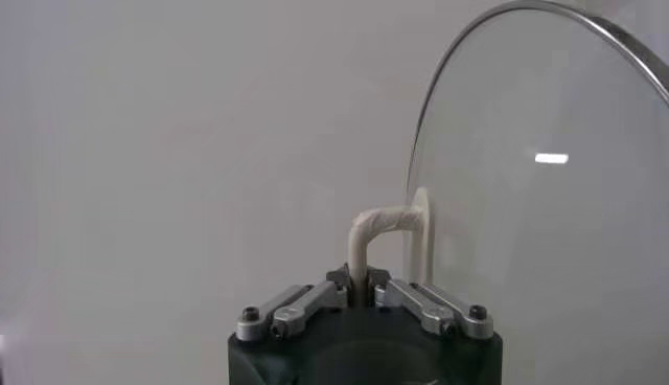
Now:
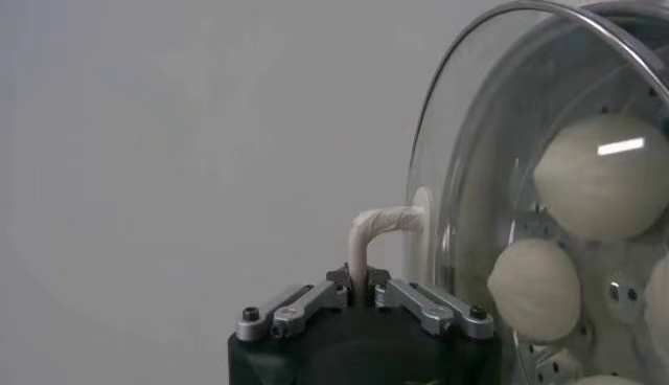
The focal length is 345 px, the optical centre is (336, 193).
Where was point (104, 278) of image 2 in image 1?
[224, 99]
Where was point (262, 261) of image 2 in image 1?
[346, 45]
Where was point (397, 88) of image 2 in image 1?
out of view
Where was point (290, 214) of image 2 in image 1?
out of view
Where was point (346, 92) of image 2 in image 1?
out of view
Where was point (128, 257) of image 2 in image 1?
[238, 77]
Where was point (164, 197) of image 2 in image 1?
[253, 20]
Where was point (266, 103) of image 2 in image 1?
out of view
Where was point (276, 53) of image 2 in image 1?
out of view
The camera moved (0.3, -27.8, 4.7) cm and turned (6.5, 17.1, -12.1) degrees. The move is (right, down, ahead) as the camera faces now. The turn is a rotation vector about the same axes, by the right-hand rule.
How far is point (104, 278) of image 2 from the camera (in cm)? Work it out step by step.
Same point in image 1: (224, 99)
Lens distortion: small
Without the rotation = (224, 99) rotated by (-6.5, -17.1, 12.1) degrees = (123, 94)
Disparity in y = 94 − 278 = -184 px
Pixels from centre = 94 − 193 = -99 px
Depth = (focal length × move down − pixels from centre × move ahead) / disparity = (345 × (-27.8) − (-99) × 4.7) / (-184) = (-9591 − (-465.3)) / (-184) = -9125.7 / (-184) = 49.6 cm
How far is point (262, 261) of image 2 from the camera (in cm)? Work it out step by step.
Same point in image 1: (346, 45)
Lens distortion: small
Without the rotation = (346, 45) rotated by (-6.5, -17.1, 12.1) degrees = (270, 81)
Disparity in y = 81 − 261 = -180 px
Pixels from centre = 81 − 193 = -112 px
Depth = (focal length × move down − pixels from centre × move ahead) / disparity = (345 × (-27.8) − (-112) × 4.7) / (-180) = (-9591 − (-526.4)) / (-180) = -9064.6 / (-180) = 50.4 cm
